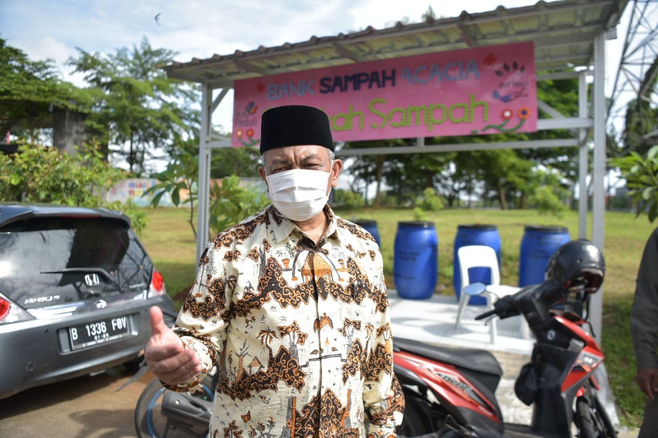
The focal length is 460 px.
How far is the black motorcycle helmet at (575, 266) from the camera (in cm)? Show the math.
Edge pixels: (546, 268), (605, 268)
Physical span ≈ 30.5 cm
Span in pixels = 605 - 546 = 59 px
Distance from the camera = focal length · physical span / span in pixels = 460 · 30.5 / 59 = 237.8 cm
